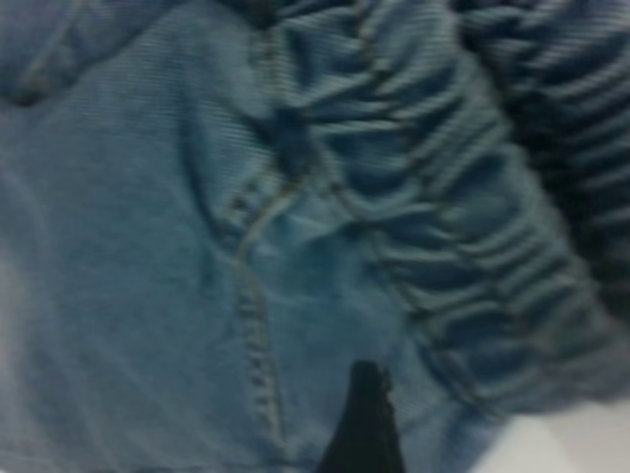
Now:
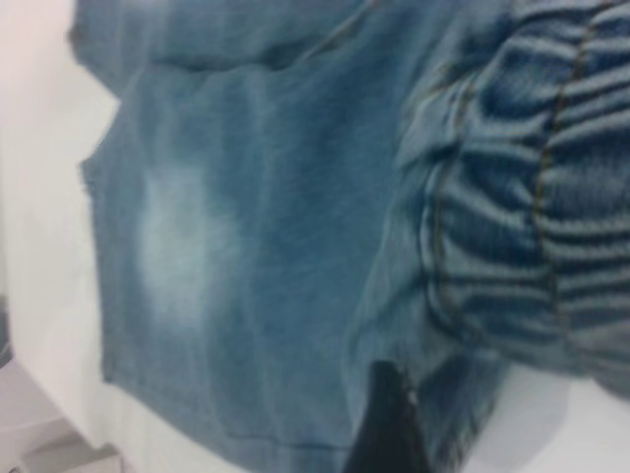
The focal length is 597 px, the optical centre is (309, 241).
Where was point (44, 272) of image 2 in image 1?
out of view
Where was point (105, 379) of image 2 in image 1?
out of view
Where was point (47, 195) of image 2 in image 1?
out of view
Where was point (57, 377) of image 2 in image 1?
out of view
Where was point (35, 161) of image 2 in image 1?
out of view
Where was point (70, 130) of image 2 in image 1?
out of view
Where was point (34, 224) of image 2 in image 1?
out of view
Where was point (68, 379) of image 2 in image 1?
out of view
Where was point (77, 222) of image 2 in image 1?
out of view
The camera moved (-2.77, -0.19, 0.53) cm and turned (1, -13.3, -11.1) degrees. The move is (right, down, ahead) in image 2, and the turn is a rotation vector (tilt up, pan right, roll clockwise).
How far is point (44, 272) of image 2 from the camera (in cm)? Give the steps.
Match in image 1: out of view, so can't triangulate
Depth by eye: about 67.1 cm
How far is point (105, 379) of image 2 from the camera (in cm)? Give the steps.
Match in image 1: out of view, so can't triangulate
Depth by eye: about 50.6 cm
